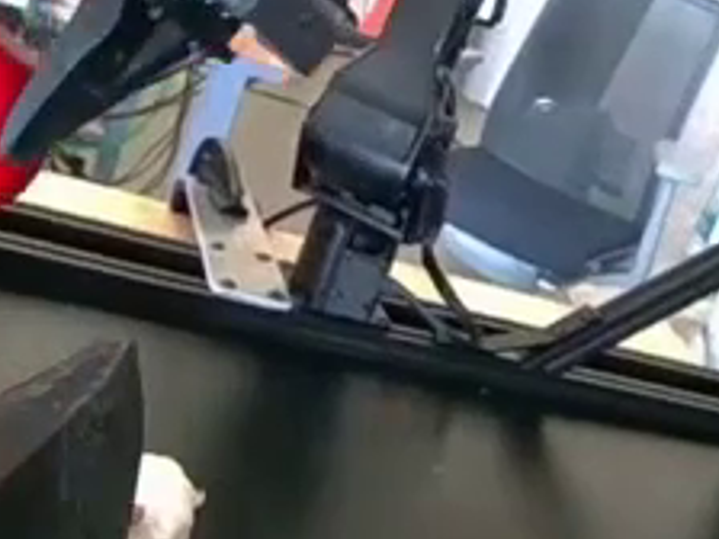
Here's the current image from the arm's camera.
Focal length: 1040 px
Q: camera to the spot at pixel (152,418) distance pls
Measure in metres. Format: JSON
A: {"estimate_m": 0.496}
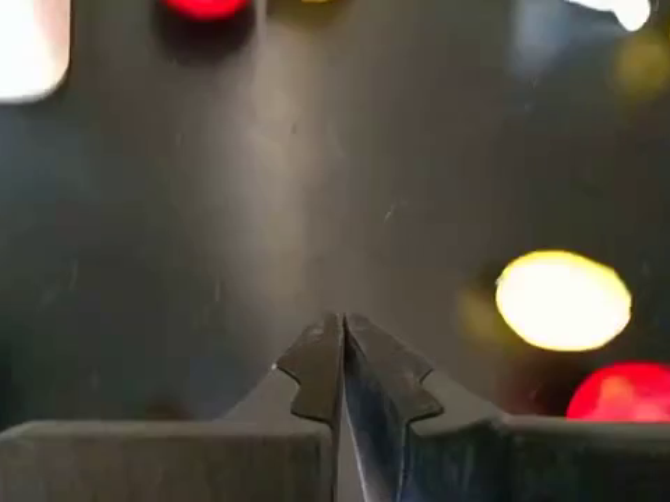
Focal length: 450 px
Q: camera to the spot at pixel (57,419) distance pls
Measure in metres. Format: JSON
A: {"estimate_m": 0.204}
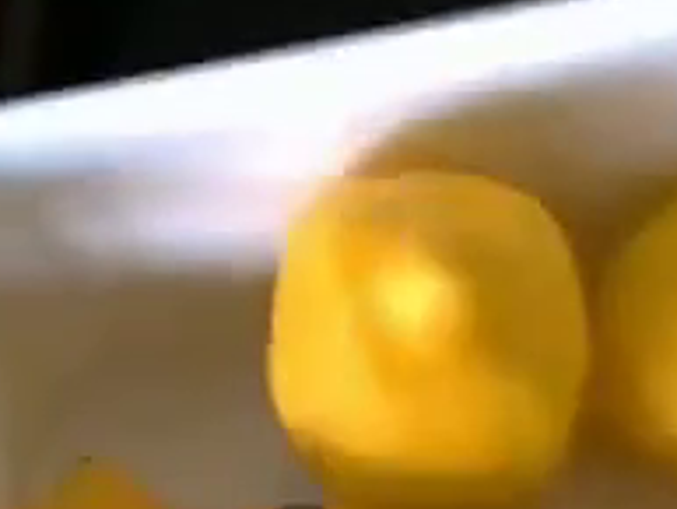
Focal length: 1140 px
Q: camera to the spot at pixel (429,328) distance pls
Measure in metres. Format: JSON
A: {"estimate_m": 0.145}
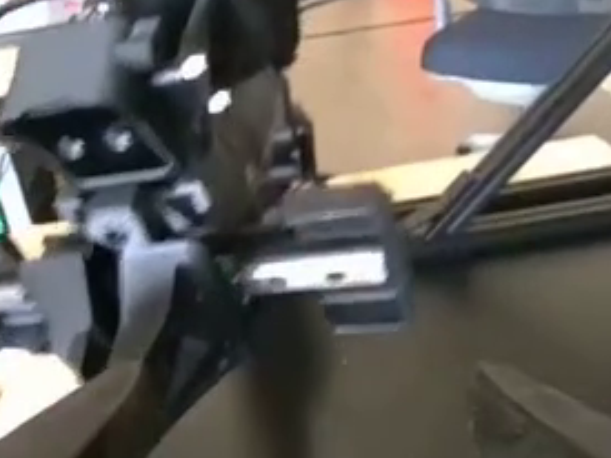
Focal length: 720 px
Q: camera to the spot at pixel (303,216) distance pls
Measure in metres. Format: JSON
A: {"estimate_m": 0.228}
